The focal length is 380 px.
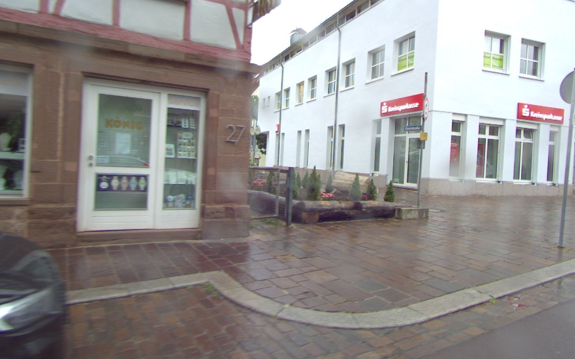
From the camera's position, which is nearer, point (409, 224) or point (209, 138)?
point (209, 138)

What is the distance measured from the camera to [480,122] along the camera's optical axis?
16777 millimetres

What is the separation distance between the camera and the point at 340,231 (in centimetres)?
881

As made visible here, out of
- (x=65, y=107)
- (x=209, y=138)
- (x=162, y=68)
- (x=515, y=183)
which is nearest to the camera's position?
(x=65, y=107)

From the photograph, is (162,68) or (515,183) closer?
(162,68)

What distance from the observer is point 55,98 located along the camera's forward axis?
198 inches

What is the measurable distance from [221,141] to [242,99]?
79 cm

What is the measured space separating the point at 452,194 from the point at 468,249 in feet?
8.05

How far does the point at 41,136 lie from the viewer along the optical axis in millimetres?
5016

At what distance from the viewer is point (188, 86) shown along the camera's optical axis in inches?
234

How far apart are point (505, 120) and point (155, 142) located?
15.9 metres

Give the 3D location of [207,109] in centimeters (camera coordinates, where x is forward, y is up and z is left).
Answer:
(607, 109, 130)

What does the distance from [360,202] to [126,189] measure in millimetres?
5215

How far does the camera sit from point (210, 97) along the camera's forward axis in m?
6.10

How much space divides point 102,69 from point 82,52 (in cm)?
34

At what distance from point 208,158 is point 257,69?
1.71 meters

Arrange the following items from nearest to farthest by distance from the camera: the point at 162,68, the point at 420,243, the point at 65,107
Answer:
the point at 65,107
the point at 162,68
the point at 420,243

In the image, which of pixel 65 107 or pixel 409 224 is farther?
pixel 409 224

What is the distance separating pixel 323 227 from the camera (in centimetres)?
792

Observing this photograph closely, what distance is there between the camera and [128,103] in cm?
589

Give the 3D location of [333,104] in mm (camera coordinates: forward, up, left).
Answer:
(22547, 4355, -2720)

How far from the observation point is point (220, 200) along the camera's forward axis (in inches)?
248

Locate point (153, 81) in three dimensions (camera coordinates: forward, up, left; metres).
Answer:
(5.67, 1.45, 2.06)
